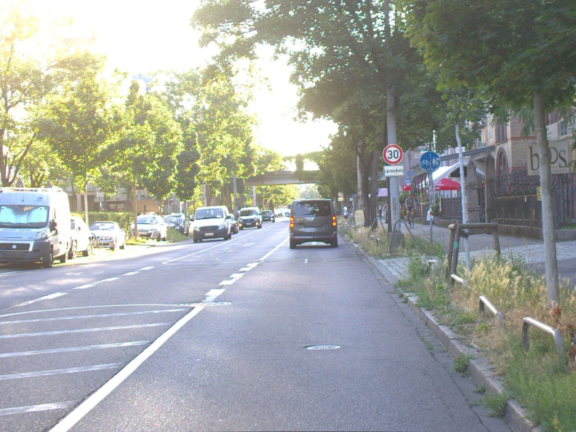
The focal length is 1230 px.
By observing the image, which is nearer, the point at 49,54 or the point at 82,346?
the point at 82,346

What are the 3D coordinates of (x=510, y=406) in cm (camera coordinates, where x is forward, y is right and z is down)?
(856, 155, 132)

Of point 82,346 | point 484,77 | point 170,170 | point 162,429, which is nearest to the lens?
point 162,429

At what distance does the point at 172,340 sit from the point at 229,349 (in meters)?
1.12

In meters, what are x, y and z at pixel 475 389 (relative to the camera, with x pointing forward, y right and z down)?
(10.20, 1.55, 1.43)

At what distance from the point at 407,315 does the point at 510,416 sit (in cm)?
806

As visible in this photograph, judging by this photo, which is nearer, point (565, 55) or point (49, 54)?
point (565, 55)

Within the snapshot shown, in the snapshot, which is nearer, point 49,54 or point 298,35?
point 298,35

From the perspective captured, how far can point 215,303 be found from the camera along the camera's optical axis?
63.6ft

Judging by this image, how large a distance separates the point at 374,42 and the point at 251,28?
183 inches

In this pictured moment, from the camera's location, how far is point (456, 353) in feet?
41.0

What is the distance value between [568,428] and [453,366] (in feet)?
15.0

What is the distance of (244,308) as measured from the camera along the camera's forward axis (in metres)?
18.4

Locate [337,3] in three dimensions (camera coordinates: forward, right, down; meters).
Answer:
(35.33, 1.42, -6.05)

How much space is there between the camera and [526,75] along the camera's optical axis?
10405mm

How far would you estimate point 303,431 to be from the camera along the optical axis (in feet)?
27.4

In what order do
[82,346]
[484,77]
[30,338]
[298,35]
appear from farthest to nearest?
[298,35], [30,338], [82,346], [484,77]

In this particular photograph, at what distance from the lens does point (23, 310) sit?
61.7 feet

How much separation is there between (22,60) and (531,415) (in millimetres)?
60925

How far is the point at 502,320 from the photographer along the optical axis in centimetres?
1321

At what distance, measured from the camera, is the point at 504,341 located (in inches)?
450

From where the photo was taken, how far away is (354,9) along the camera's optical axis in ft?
126

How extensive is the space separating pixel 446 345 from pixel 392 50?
22.0 metres
